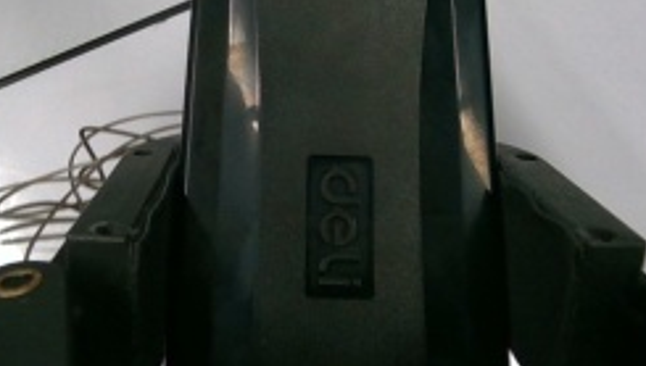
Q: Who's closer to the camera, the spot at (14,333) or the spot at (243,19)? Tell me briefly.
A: Looks like the spot at (14,333).
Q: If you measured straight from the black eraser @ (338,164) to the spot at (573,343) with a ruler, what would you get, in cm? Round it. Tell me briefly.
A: 3 cm or so.
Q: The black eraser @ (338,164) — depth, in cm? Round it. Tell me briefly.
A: About 8 cm.
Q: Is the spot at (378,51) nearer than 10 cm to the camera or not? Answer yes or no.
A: yes
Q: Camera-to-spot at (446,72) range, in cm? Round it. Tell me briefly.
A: About 8 cm from the camera.
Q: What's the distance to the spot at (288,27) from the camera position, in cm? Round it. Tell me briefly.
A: Its depth is about 8 cm.
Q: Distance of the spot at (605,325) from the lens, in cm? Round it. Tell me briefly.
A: Maybe 7 cm.
